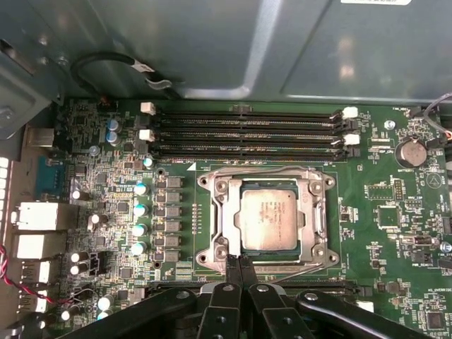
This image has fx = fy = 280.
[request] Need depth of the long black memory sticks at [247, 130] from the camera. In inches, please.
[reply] Approx. 8.4 inches
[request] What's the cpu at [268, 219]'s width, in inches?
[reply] Approx. 1.7 inches
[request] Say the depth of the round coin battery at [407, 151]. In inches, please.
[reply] Approx. 8.4 inches
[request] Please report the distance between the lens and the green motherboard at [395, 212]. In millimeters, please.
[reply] Approx. 213 millimeters
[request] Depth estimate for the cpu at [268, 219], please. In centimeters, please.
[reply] Approx. 20.0 centimeters
